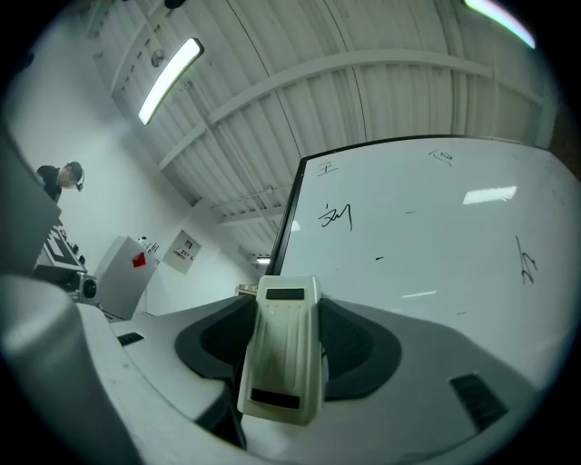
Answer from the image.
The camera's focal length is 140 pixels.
Q1. what's the real distance point (238,122) to point (301,145)
Measure in m.
A1. That's roughly 0.77 m.

Q2. distance camera point (165,197)
Measure in m.
A2. Looks like 1.77 m.

Q3. From point (179,158), how far is point (270,136) (m)?
A3. ~1.57 m

Q4. Need to know if point (195,116) is further from the camera than point (179,158). Return a boolean.
A4. False

Q5. From this vantage point, how far off is point (270,136) (m)?
A5. 1.35 m.

Q6. I need to know if point (271,129) is closer than 2 m to the camera. Return a boolean.
A6. True

